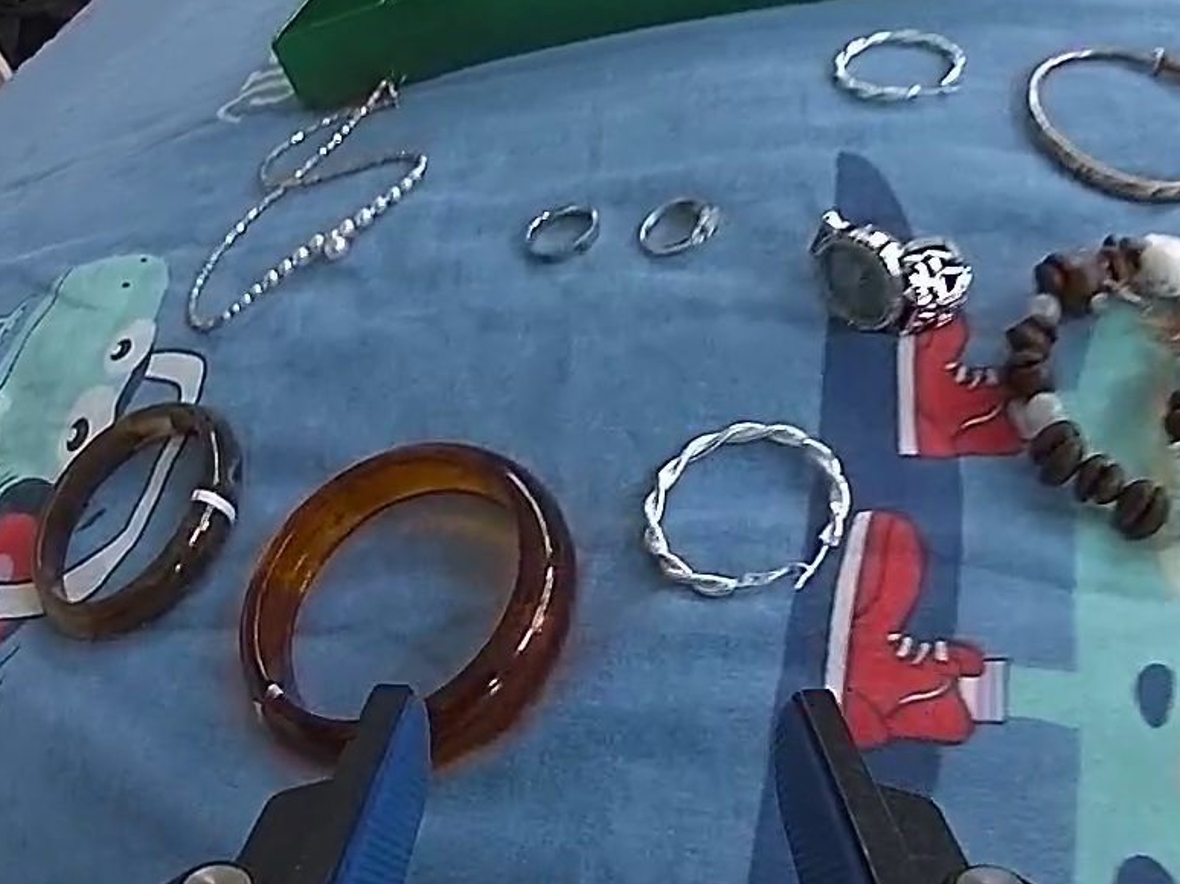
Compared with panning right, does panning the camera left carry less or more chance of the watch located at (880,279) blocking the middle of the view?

Less

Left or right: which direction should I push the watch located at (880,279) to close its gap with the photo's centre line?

Left

